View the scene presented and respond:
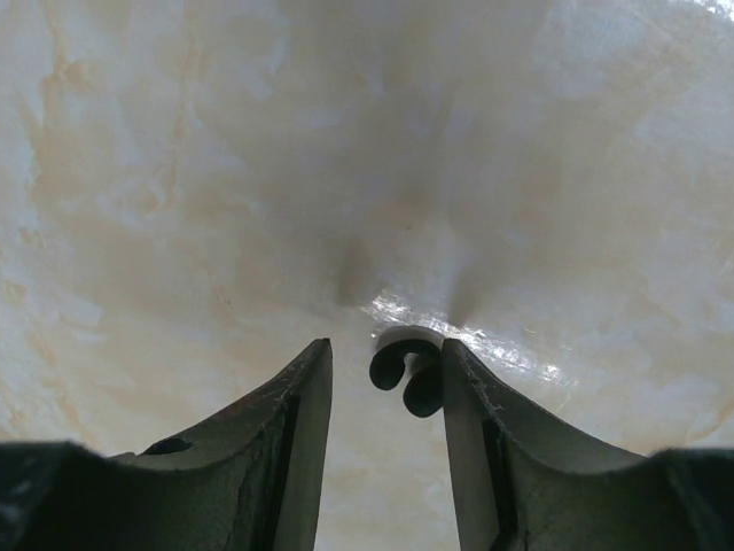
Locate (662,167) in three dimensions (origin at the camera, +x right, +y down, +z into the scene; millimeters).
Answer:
(73, -27, 117)

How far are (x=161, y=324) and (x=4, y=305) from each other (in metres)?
0.07

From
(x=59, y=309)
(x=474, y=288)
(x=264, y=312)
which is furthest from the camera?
(x=59, y=309)

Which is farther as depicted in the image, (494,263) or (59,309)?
(59,309)

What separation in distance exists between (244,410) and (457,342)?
66mm

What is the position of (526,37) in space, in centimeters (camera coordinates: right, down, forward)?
(3.6, -5.4, 11.0)

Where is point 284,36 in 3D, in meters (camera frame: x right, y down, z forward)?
(-0.020, -0.059, 0.123)

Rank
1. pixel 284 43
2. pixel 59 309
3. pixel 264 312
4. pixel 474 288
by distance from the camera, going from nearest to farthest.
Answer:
pixel 284 43 < pixel 474 288 < pixel 264 312 < pixel 59 309

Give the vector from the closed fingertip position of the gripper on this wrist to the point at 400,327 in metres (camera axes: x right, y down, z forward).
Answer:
(0.005, -0.005, 0.011)

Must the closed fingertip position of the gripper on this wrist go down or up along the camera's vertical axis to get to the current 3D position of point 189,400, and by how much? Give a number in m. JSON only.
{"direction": "down", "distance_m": 0.028}

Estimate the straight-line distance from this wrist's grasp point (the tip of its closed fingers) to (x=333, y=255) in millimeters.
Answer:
32

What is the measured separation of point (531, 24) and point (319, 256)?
0.277 ft

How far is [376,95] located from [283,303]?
0.243ft

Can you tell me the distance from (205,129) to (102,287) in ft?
0.25

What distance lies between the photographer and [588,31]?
107 millimetres

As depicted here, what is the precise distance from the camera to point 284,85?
0.423ft

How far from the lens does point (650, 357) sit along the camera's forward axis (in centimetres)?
14.5

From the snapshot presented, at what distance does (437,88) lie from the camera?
0.12 m

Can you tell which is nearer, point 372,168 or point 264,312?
point 372,168

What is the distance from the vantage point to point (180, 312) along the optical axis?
178mm

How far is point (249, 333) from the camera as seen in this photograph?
0.17 metres

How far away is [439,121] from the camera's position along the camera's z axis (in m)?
0.12

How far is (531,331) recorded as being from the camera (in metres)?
0.15

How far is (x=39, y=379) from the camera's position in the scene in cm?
21.5

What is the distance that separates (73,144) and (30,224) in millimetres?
39

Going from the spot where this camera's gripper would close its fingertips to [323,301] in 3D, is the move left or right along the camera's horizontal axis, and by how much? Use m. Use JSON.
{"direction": "left", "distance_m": 0.020}

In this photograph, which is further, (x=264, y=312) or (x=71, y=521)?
(x=264, y=312)
